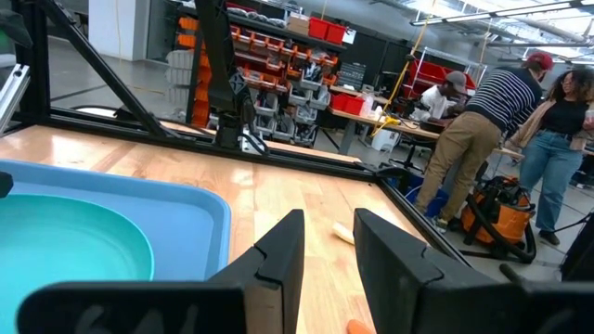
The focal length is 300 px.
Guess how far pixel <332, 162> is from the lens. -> around 0.75 m
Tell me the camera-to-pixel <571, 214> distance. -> around 3.28 m
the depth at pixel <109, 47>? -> around 4.60 m
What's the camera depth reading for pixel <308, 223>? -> around 0.48 m
